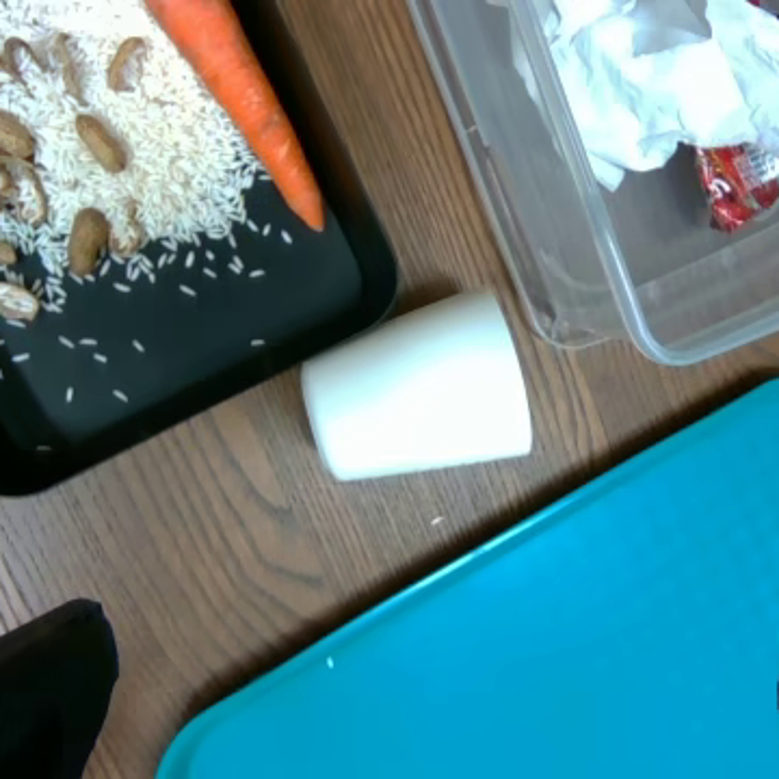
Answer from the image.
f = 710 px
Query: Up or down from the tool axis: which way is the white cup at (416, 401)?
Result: Down
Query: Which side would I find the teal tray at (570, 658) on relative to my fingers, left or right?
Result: Right
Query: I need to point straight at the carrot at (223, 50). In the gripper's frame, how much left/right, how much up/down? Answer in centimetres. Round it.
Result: 9 cm to the left, 7 cm up
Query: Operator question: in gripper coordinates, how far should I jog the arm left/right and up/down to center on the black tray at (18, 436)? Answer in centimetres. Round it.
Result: 18 cm to the left, 8 cm down
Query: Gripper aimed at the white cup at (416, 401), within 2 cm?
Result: Nope
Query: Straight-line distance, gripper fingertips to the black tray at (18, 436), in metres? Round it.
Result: Around 0.27 m
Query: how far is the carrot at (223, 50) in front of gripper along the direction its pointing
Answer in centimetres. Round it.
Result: Around 24 cm
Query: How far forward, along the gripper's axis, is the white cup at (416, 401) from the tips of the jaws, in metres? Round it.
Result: Around 0.18 m
